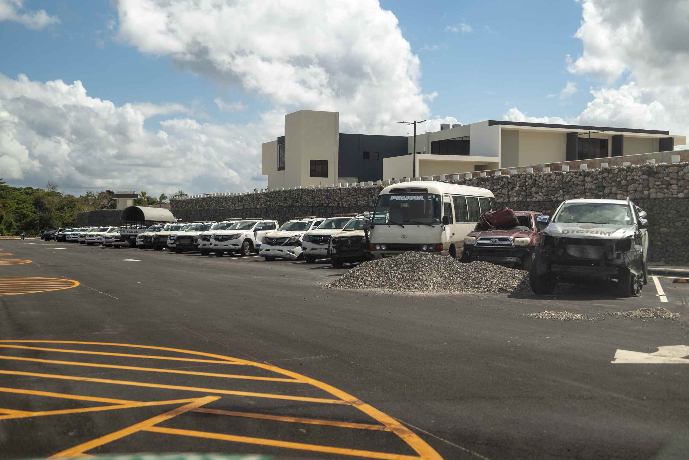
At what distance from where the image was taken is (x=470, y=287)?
45.7 feet

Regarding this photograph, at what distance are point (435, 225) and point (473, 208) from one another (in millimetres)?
3810

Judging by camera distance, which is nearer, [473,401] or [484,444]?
[484,444]

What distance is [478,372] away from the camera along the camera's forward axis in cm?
621

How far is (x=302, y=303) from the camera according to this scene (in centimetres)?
1161

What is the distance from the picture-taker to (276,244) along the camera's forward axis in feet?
84.6

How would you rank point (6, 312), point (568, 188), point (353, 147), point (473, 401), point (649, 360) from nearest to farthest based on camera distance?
1. point (473, 401)
2. point (649, 360)
3. point (6, 312)
4. point (568, 188)
5. point (353, 147)

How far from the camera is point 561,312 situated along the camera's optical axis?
1006cm

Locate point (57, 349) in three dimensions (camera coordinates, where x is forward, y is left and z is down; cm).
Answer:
(745, 348, 145)

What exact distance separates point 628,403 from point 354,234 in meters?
15.8

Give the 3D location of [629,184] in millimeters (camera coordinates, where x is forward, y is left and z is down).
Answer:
(23391, -10826, -1739)

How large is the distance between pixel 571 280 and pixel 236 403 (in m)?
10.1

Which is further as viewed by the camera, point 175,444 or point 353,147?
point 353,147

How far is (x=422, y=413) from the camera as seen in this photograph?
193 inches

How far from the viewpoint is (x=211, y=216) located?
71.9m

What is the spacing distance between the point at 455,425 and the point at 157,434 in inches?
85.8

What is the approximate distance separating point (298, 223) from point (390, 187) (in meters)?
9.50

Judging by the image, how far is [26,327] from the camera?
9.12 meters

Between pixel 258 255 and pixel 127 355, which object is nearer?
pixel 127 355

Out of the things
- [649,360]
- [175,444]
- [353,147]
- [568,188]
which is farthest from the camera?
[353,147]

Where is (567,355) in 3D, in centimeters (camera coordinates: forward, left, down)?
(700, -253, 143)

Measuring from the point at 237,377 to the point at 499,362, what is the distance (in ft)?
9.14

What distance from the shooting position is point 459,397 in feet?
17.5
